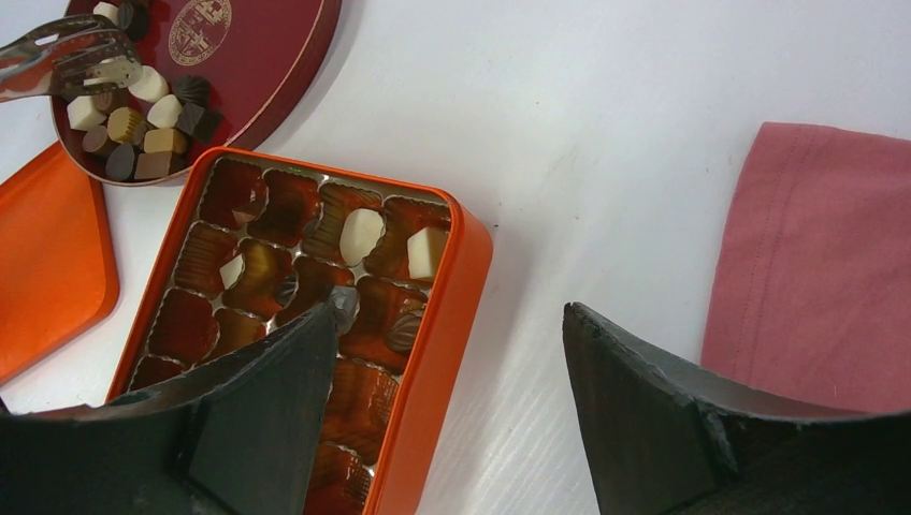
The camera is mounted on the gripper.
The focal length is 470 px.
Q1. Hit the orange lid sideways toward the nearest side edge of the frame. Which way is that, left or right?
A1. left

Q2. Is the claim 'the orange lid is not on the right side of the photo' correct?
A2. yes

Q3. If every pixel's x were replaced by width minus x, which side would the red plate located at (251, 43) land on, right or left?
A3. right

